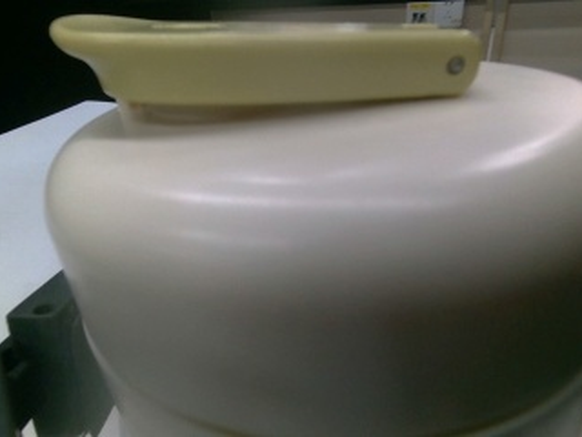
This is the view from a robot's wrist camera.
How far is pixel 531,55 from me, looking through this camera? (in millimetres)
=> Pixel 531,55 sits about 1220 mm away.
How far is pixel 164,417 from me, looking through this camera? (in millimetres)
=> The depth is 61 mm.
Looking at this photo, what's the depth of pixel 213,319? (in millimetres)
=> Pixel 213,319 sits about 48 mm away.
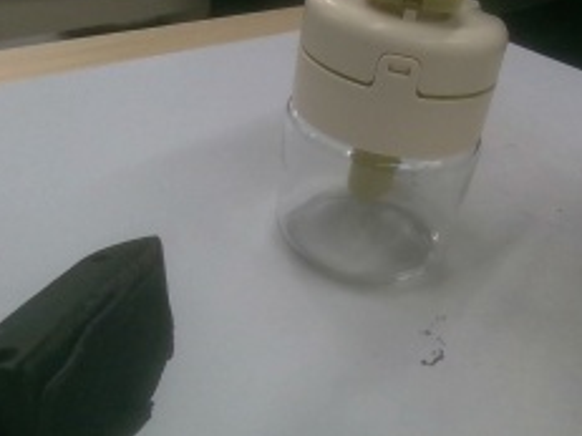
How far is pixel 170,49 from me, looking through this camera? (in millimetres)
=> Pixel 170,49 sits about 496 mm away.
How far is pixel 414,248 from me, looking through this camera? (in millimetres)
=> The depth is 235 mm.
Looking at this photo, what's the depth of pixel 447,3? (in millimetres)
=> Pixel 447,3 sits about 178 mm away.
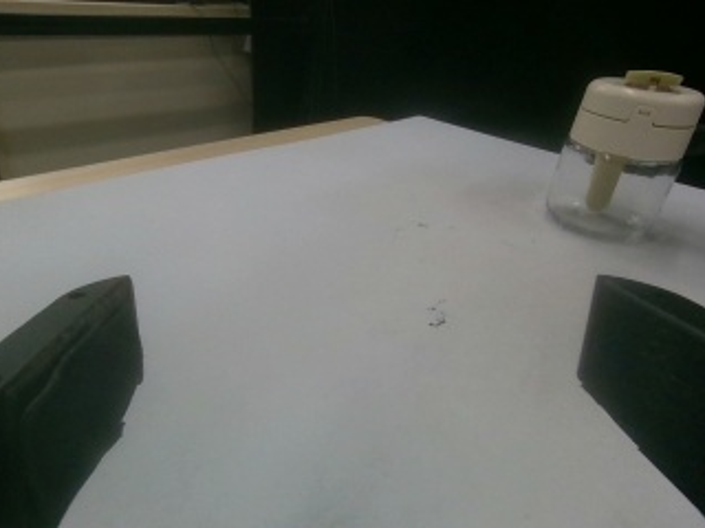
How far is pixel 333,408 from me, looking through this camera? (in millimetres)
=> Pixel 333,408 sits about 216 mm away.
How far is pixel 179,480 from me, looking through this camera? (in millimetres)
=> The depth is 174 mm.
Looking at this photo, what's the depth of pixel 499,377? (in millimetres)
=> Pixel 499,377 sits about 248 mm away.
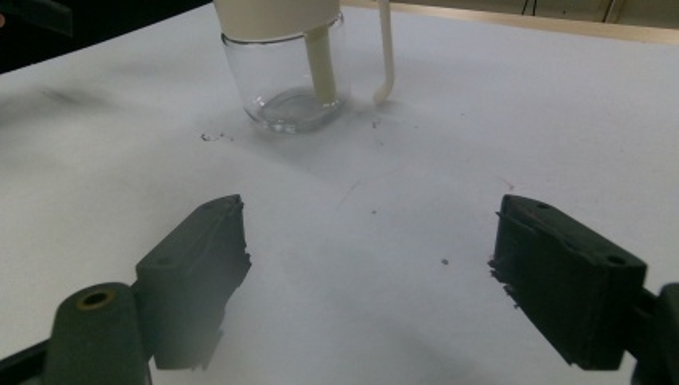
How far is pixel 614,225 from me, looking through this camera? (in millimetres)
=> Pixel 614,225 sits about 165 mm away.
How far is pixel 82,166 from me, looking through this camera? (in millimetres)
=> The depth is 257 mm.
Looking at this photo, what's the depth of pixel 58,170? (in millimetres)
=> Pixel 58,170 sits about 255 mm away.
